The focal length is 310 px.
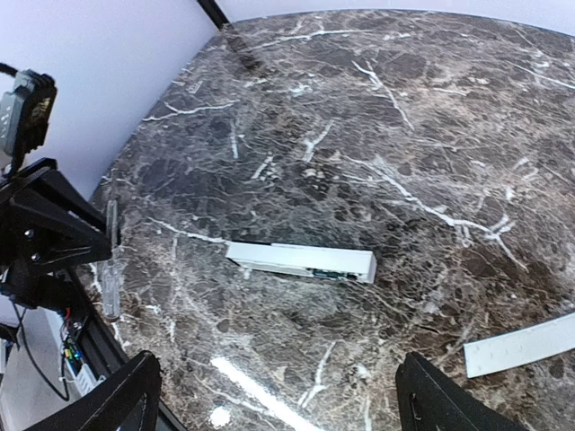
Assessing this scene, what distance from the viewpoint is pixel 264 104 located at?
45.9 cm

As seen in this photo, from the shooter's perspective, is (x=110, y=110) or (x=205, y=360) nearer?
(x=205, y=360)

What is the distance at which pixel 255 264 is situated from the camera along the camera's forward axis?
313 millimetres

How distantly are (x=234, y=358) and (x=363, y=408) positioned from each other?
141 millimetres

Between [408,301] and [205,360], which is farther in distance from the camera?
[205,360]

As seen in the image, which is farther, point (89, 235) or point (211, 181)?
point (211, 181)

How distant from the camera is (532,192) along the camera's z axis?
9.03 inches

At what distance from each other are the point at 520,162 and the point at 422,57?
21.1 cm

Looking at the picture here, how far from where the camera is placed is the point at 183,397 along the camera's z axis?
29.8 centimetres

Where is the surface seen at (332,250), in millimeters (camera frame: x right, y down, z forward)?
(49, 31, 274)

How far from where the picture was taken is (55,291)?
1.415 feet

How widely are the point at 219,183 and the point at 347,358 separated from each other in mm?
282

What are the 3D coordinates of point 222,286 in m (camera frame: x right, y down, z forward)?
(-0.064, 0.081, 0.343)

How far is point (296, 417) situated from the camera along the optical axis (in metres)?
0.242

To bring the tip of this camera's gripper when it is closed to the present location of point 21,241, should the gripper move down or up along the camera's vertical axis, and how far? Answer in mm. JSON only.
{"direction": "up", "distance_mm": 34}

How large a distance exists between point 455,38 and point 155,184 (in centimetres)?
53.6

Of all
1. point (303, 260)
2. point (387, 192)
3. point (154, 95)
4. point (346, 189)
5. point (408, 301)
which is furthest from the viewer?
point (154, 95)

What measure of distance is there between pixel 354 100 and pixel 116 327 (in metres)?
0.466

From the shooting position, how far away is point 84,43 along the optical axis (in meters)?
0.513

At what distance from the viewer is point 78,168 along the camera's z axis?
0.599 metres

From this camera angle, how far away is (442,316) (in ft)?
0.750

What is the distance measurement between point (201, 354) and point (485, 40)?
1.847ft

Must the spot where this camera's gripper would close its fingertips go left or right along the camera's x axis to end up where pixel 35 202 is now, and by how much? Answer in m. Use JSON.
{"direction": "left", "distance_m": 0.164}

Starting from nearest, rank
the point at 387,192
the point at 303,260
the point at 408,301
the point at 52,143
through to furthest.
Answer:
the point at 408,301 → the point at 303,260 → the point at 387,192 → the point at 52,143

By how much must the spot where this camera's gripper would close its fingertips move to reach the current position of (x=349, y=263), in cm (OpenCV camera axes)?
(6.1, -1.1, 16.5)

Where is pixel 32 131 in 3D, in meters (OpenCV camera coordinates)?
(-0.164, -0.057, 0.155)

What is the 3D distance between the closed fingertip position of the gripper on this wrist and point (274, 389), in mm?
204
